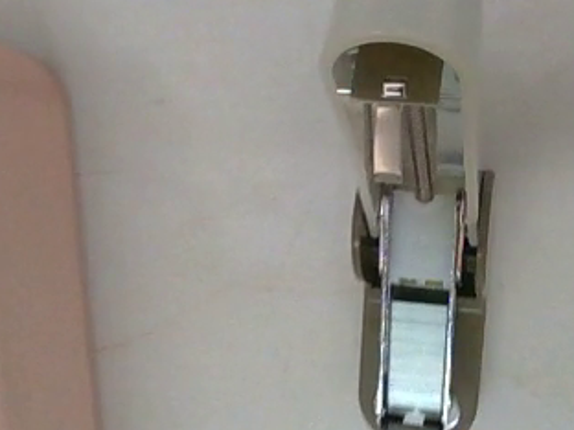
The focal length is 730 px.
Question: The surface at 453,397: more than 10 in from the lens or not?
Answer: No.

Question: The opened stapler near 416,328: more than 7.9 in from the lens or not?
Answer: No.

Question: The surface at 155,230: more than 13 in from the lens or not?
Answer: No.

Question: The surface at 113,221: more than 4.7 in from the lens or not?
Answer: Yes.

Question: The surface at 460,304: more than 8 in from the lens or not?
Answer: No.

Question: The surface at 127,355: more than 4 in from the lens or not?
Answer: Yes.

